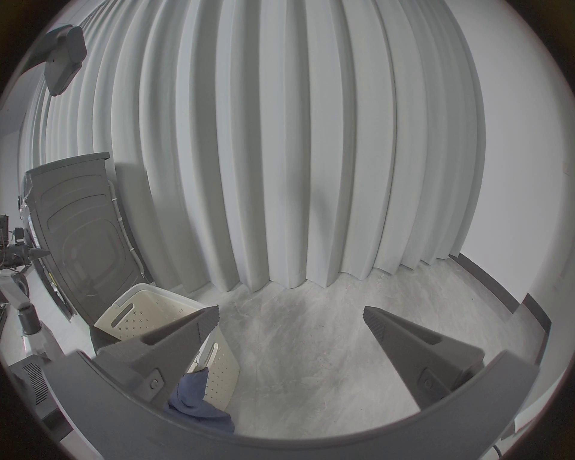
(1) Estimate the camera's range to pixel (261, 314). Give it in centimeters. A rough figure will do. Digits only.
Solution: 70
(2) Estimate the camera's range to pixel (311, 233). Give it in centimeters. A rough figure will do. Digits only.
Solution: 75
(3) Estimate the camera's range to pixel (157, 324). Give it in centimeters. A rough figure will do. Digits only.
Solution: 43
